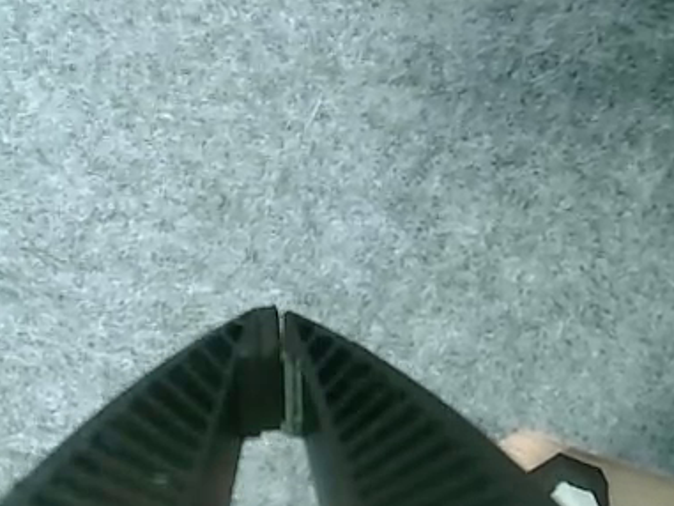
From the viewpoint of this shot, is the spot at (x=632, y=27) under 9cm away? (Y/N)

N

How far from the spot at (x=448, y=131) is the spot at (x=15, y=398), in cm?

I'd say 14.3cm.

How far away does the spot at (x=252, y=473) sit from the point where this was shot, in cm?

It's about 23.5cm away.

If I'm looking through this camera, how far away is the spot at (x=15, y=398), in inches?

9.1in, roughly.

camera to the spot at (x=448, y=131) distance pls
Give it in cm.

That's 19.7cm.

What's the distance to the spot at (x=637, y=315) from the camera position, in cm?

The spot at (x=637, y=315) sits about 21.1cm away.

